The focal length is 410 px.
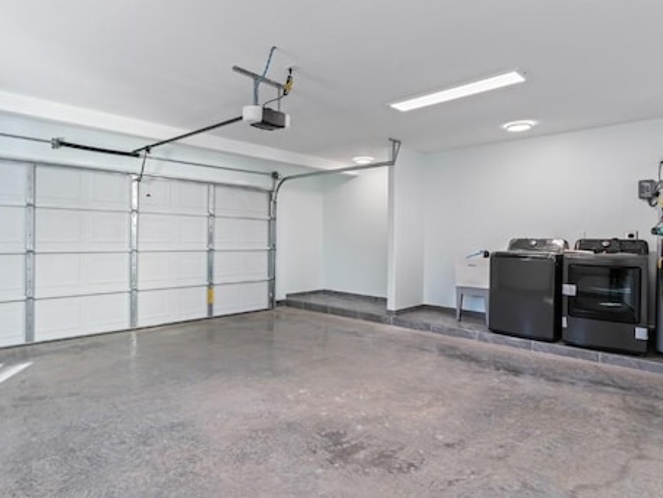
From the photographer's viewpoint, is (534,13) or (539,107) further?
(539,107)

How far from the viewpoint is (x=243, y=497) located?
6.75 feet

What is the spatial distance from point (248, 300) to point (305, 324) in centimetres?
139

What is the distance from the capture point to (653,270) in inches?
191

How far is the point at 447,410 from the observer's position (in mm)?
3191

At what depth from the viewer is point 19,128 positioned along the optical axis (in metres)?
4.34

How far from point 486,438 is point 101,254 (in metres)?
4.80

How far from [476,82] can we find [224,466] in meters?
3.64

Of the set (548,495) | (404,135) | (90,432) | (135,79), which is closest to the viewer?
(548,495)

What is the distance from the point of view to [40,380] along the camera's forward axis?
3496mm

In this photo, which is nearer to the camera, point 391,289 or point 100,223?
point 100,223

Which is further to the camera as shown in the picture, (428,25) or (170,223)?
(170,223)

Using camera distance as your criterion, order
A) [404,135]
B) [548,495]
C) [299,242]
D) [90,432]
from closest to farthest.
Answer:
[548,495] < [90,432] < [404,135] < [299,242]

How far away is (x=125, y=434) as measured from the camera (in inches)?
103

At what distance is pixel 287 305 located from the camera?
777cm

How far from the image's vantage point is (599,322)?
467cm

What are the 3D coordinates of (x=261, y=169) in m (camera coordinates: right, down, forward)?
(-1.28, -1.43, 7.12)

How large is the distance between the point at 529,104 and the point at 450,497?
3.87 metres

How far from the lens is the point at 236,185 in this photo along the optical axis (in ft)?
22.2

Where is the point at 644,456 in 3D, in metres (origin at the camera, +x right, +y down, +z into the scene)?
(1.82, 1.21, 2.63)

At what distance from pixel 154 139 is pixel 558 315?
216 inches

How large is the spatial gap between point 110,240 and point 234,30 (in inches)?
144

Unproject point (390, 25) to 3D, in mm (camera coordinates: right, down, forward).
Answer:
(384, -1515, 2730)
